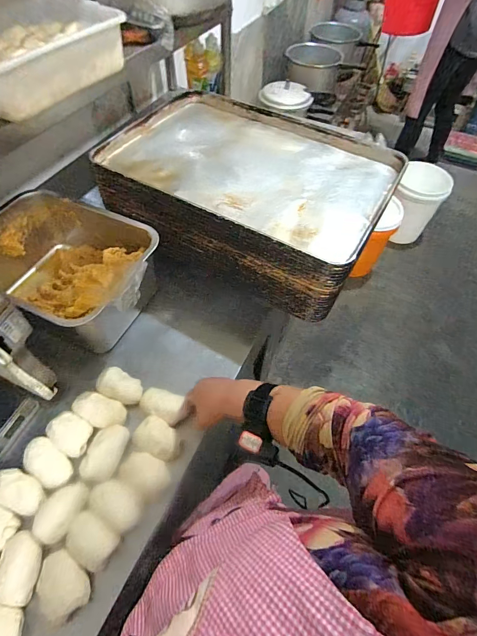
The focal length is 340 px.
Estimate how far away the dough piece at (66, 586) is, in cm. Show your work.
Endpoints: (44, 559), (84, 606)
Physical span ≈ 8.6 cm
Apparent span = √((84 - 44)² + (606 - 559)²) = 62 px
Depth = focal length × physical span / apparent span = 340 × 8.6 / 62 = 47.2 cm
